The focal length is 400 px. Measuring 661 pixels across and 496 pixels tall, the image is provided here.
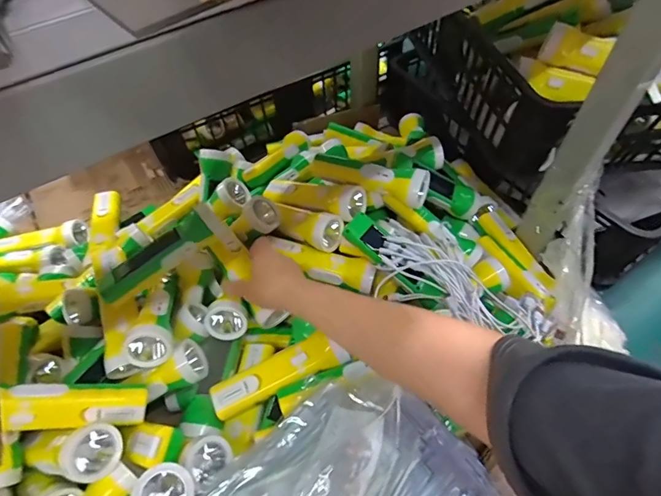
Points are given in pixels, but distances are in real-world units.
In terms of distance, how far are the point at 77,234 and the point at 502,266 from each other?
2.298ft

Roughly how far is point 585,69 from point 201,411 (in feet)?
2.242

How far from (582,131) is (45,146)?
50.8 cm

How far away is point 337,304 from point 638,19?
0.363 m

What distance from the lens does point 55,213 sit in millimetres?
797

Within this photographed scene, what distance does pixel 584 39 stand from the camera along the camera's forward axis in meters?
0.534

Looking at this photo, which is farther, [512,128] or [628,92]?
[512,128]

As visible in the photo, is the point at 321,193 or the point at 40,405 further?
the point at 321,193

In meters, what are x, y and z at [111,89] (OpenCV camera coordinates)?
(-0.091, -0.066, 0.167)

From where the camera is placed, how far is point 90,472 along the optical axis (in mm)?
391

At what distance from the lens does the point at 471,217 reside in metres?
0.658

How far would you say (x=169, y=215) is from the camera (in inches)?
26.50

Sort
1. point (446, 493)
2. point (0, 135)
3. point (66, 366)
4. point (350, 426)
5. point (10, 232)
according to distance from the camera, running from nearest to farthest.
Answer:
point (0, 135) < point (446, 493) < point (350, 426) < point (66, 366) < point (10, 232)

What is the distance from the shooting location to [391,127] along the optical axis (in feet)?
2.990

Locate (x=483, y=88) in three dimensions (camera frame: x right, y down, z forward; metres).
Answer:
(0.239, -0.249, 0.623)

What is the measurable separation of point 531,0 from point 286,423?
72.8 centimetres

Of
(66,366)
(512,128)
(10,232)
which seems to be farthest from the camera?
(10,232)

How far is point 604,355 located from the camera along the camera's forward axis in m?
0.255

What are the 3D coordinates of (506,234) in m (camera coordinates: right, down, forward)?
(0.276, -0.021, 0.628)

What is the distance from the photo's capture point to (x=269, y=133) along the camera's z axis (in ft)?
2.759

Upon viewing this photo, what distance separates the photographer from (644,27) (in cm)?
34.7

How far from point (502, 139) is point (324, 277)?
34.4cm

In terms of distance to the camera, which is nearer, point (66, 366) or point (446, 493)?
point (446, 493)
